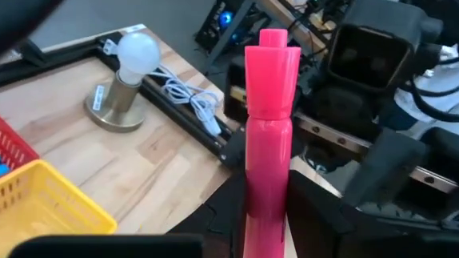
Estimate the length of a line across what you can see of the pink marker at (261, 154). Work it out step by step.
Real span ~ 1.6 cm
Opposite edges: (245, 154), (290, 154)
Apparent span = 290 - 245 = 45 px
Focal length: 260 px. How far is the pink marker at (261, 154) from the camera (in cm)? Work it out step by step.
Distance = focal length * real span / apparent span = 260 * 1.6 / 45 = 9.2 cm
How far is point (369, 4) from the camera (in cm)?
15.5
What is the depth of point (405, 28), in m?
0.146
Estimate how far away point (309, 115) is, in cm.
19.3
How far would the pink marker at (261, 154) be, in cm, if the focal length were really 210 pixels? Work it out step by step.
Distance = focal length * real span / apparent span = 210 * 1.6 / 45 = 7.5 cm
